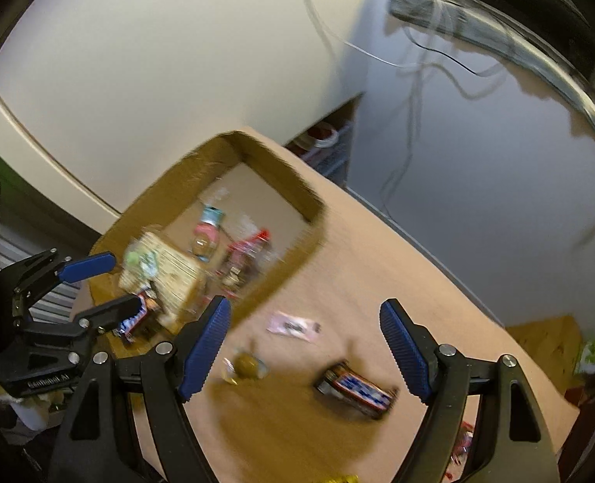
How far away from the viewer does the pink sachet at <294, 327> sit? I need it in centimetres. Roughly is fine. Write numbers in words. twenty-two centimetres
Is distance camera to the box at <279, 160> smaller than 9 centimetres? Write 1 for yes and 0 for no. 0
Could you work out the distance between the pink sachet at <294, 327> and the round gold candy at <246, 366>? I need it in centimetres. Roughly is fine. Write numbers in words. six centimetres
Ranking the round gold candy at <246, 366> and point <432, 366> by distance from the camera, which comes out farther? the round gold candy at <246, 366>
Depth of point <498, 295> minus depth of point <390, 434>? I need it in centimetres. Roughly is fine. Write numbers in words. forty-six centimetres
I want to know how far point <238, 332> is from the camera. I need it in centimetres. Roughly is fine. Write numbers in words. twenty-three centimetres
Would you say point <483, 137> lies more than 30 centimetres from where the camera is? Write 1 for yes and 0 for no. 1
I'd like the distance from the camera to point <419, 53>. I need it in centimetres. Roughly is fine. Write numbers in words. thirty-four centimetres
